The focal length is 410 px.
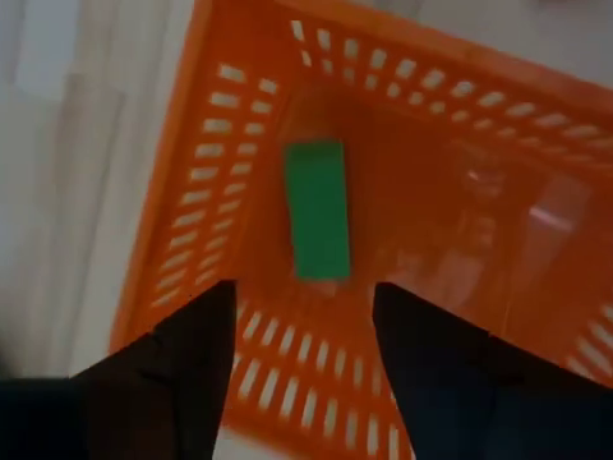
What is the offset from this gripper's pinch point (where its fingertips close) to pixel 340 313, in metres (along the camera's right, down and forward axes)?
(0.011, 0.012, 0.048)

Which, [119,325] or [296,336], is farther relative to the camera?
[296,336]

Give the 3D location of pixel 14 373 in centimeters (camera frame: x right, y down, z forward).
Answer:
(-14.2, 7.0, 18.9)

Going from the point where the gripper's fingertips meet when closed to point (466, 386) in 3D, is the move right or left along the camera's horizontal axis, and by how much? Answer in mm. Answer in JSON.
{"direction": "right", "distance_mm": 24}

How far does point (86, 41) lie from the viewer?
145 mm

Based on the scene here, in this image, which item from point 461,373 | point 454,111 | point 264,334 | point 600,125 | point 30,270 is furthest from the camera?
point 30,270

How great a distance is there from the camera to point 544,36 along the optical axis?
13.0cm

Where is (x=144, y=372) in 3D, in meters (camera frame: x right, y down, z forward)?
(-0.024, 0.021, 0.059)

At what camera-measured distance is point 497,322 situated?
0.498ft

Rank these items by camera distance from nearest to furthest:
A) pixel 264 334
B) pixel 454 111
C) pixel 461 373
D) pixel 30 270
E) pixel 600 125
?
pixel 461 373 → pixel 600 125 → pixel 454 111 → pixel 264 334 → pixel 30 270

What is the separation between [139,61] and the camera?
0.475ft

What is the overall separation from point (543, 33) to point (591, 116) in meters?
0.057

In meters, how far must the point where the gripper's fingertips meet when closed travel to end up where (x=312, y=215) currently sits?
0.040

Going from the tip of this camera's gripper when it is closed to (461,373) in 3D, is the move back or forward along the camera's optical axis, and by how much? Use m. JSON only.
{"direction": "back", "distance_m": 0.041}

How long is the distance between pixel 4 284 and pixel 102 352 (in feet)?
0.179

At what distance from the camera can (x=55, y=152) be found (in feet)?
0.516

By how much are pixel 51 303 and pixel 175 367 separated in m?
0.149

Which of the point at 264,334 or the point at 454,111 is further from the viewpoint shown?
the point at 264,334

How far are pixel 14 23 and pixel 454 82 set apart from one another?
0.157 metres

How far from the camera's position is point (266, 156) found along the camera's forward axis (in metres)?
0.146

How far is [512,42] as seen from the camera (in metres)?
0.131

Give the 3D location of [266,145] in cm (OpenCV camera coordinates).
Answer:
(-1.4, -3.0, 14.5)

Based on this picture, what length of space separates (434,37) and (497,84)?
0.67 inches

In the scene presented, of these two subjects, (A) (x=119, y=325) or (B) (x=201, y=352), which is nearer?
(B) (x=201, y=352)

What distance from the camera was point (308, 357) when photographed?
14.5 centimetres

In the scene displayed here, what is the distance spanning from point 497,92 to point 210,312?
78mm

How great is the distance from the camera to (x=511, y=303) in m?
0.150
